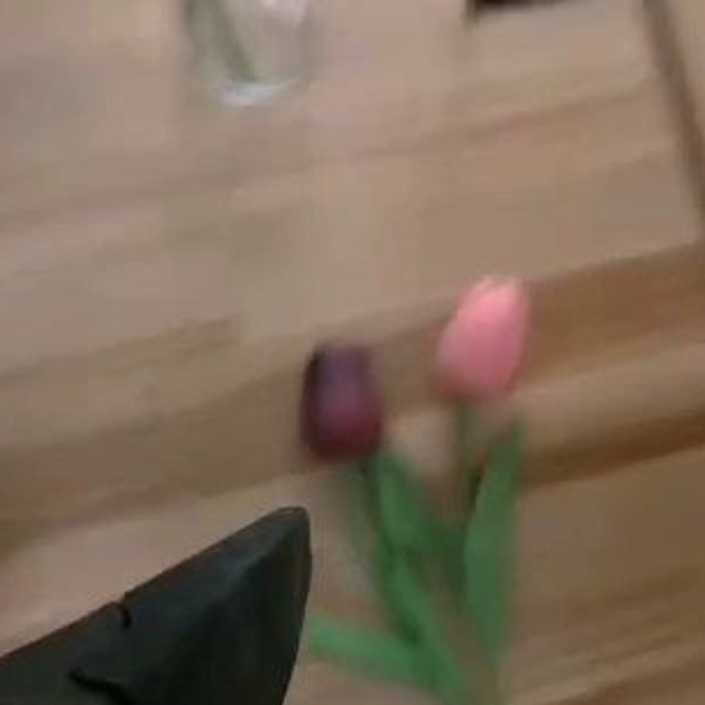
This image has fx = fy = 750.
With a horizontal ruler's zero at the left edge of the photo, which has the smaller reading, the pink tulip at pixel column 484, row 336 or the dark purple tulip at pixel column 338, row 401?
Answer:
the dark purple tulip
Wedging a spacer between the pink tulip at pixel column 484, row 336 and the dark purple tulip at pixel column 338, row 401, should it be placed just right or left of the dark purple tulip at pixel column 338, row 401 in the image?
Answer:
right
